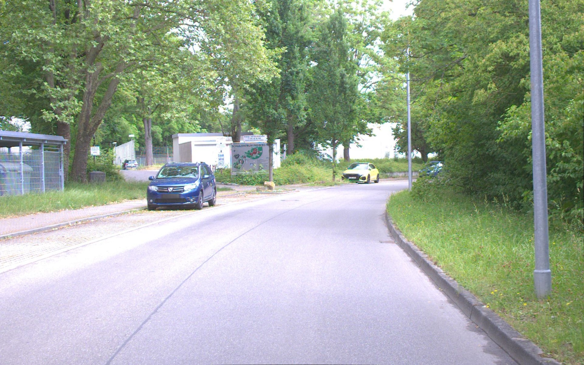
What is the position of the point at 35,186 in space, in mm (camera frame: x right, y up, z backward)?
(-8997, -265, -36782)

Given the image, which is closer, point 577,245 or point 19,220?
point 577,245

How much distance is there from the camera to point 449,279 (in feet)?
42.8

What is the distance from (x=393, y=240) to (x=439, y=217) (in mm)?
1645

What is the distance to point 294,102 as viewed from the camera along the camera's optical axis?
51.0 m

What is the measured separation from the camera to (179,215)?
29.5 meters

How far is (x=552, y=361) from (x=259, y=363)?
2231mm

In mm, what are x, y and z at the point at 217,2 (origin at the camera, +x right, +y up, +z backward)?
(-2961, 7154, -42661)

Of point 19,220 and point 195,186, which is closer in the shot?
point 19,220

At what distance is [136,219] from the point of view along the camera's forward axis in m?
28.4

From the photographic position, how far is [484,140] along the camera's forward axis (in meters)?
30.5

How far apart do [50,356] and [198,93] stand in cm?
4159

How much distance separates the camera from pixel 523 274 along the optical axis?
11929mm

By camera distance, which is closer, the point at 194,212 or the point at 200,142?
the point at 194,212

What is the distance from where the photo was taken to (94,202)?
3424 centimetres

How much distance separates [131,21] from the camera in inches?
1665

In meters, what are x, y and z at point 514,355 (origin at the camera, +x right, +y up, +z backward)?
(1.83, -1.42, -8.49)

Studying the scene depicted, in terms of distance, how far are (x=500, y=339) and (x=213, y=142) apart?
225 ft

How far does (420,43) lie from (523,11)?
430cm

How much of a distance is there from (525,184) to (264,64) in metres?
22.4

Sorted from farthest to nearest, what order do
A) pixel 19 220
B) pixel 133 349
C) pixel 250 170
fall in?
pixel 250 170 > pixel 19 220 > pixel 133 349

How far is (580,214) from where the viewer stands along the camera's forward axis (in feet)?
54.0

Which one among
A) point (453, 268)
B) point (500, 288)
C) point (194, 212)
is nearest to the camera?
point (500, 288)
